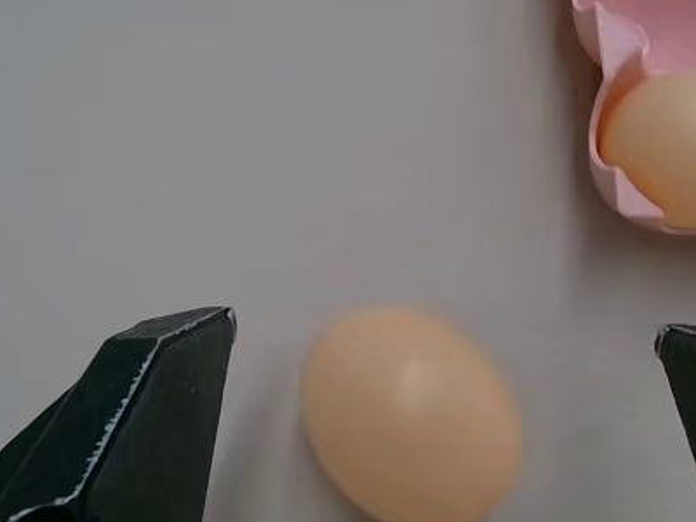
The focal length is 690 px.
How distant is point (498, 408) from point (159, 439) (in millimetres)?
70

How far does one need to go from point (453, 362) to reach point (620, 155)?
75mm

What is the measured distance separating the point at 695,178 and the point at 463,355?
74mm

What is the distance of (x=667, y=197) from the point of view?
0.155 meters

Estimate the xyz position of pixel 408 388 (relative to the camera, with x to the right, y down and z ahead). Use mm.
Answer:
(11, 23, 120)

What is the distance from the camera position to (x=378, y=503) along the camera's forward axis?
0.395 feet

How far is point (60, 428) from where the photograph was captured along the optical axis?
0.208ft

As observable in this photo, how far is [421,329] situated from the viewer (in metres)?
0.128

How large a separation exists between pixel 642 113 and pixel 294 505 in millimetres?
119

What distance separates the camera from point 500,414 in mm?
121

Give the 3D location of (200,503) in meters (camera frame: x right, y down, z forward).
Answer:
(-0.018, 0.031, 0.087)

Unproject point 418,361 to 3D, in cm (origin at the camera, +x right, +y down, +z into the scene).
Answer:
(1.3, 1.8, 12.2)

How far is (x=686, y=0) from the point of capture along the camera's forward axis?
18.1 cm

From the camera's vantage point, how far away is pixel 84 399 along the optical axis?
0.067 m

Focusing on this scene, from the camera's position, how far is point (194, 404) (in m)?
0.083

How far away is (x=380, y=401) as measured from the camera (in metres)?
0.120

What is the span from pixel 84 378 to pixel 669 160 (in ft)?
0.447

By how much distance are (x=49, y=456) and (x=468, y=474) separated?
2.99 inches
